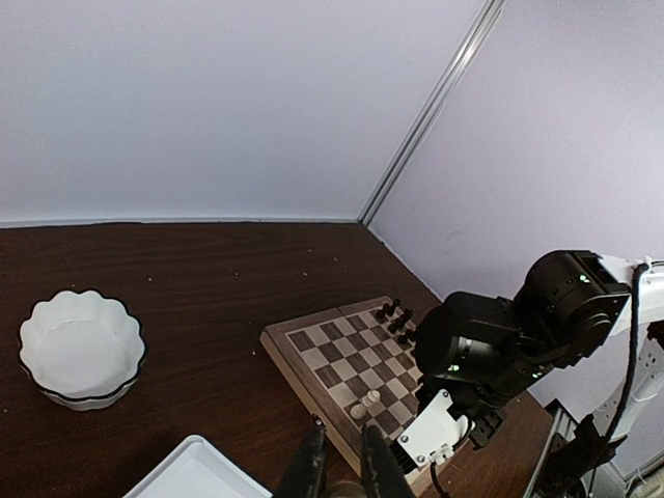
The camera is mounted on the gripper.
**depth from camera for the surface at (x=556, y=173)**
It's about 0.662 m away.

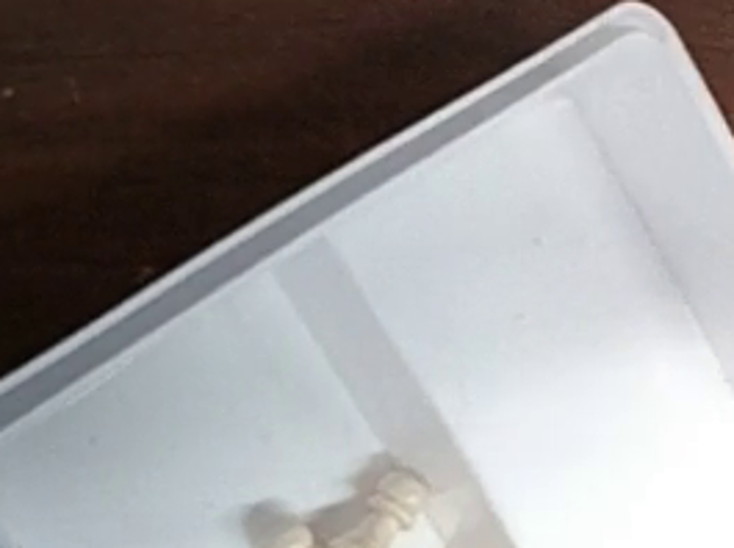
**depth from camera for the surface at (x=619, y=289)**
It's about 0.242 m away.

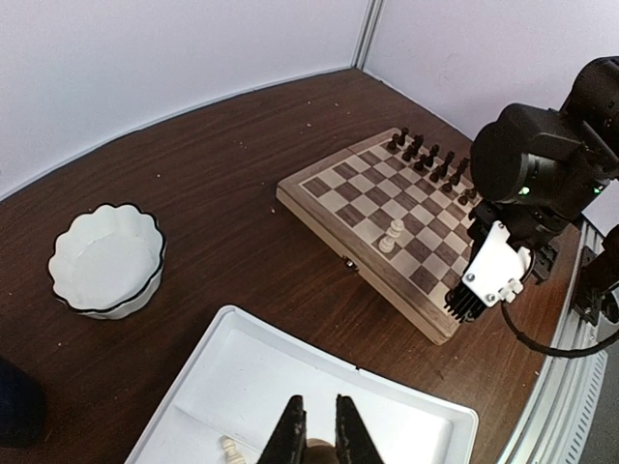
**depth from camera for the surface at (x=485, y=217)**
It's about 0.280 m away.

